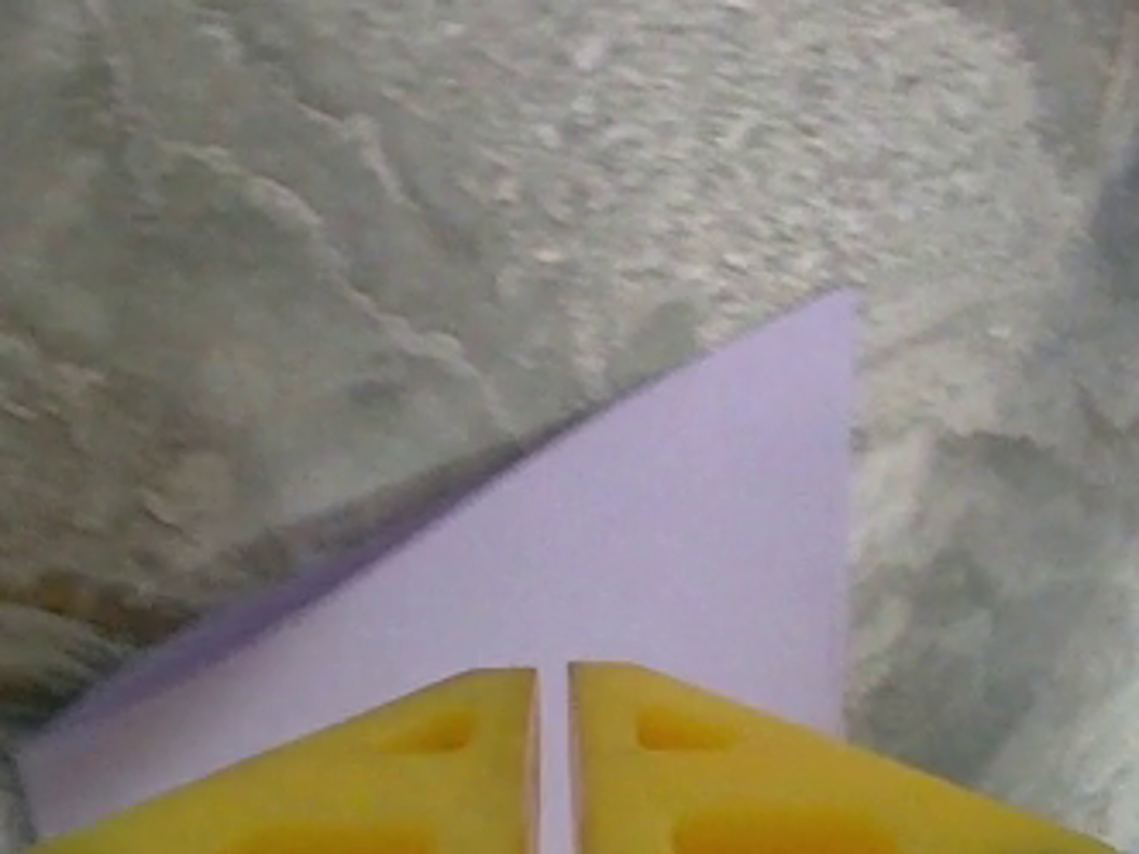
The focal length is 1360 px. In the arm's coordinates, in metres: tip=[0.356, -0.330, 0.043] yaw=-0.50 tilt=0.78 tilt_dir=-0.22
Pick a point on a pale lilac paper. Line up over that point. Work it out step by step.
Pale lilac paper: pixel (665, 538)
Going straight down, the gripper lands at: (336, 602)
Error right in the picture ~ 0.041 m
Error up in the picture ~ -0.008 m, ignoring height (the point only appears above the landing spot because of the viewpoint)
Picture right, in the arm's axes = (cos(yaw), sin(yaw)) = (cos(-0.50), sin(-0.50)) = (0.878, -0.479)
Picture up, in the arm's axes = (-sin(yaw), cos(yaw)) = (0.479, 0.878)
Move = error right * picture right + error up * picture up = 0.041 * (0.878, -0.479) + (-0.008) * (0.479, 0.878) = (0.032, -0.027) m
New position = tip + move = (0.356, -0.330) + (0.032, -0.027) = (0.388, -0.357) m
Length of the move = sqrt(0.032**2 + (-0.027)**2) = 0.042 m
Already lined up (within 0.02 m)? 0.042 >= 0.02, so no
